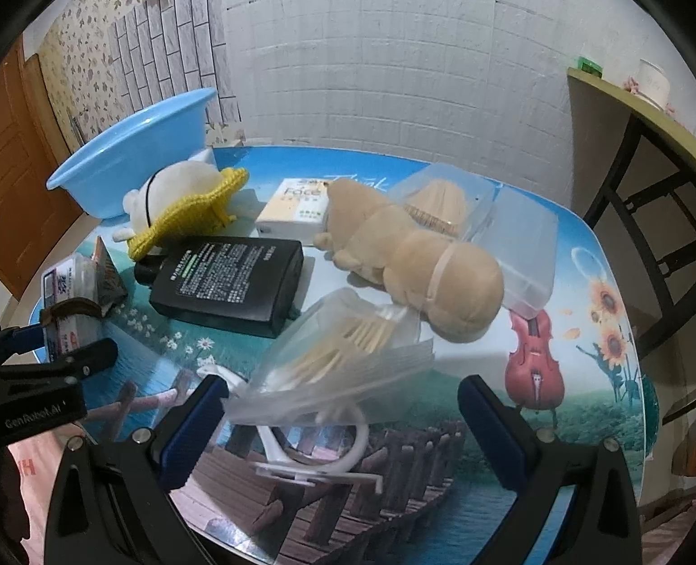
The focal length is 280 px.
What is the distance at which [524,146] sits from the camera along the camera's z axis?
56.1cm

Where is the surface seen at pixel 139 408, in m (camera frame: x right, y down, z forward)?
(-0.126, 0.074, 0.119)

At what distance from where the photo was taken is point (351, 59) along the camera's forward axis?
51.1 centimetres

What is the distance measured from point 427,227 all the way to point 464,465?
161 mm

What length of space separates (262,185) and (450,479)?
0.919ft

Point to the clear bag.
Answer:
[342, 352]

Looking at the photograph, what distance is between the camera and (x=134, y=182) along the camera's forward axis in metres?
0.215

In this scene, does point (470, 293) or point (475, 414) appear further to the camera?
point (470, 293)

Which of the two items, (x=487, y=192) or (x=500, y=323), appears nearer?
(x=500, y=323)

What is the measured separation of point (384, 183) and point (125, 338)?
26.0 centimetres

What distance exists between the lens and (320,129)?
0.693 metres

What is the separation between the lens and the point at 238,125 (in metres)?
0.725

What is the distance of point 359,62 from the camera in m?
0.515

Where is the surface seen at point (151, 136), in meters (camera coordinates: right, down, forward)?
(-0.192, -0.147, 0.194)

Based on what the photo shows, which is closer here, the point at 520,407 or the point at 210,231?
the point at 520,407

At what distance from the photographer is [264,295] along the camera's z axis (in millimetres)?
145

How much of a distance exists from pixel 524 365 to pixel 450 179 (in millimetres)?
170

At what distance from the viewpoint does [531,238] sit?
0.178 meters
